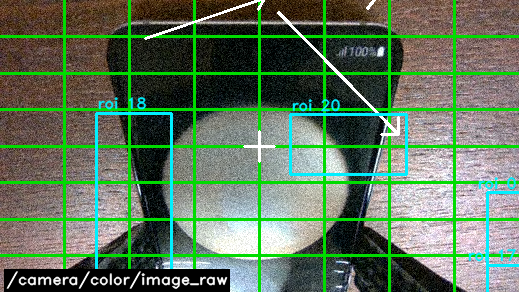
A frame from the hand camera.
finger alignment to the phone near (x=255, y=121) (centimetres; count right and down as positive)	[0.0, -4.8]
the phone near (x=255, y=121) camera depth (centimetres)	6.8
